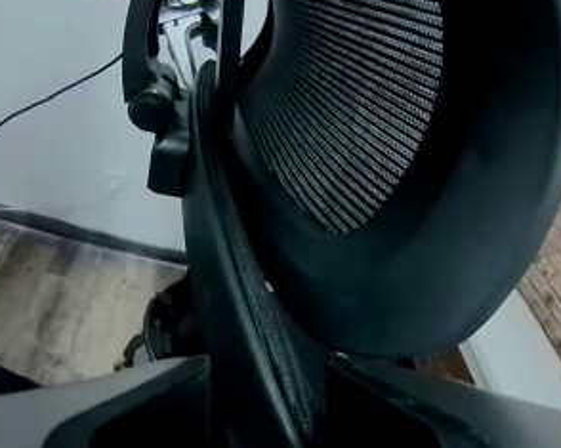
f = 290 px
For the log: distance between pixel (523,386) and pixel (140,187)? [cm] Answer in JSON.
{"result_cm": 144.3}
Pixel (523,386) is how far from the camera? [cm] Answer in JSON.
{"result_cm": 59.1}
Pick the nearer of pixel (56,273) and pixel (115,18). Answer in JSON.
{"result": "pixel (115,18)"}
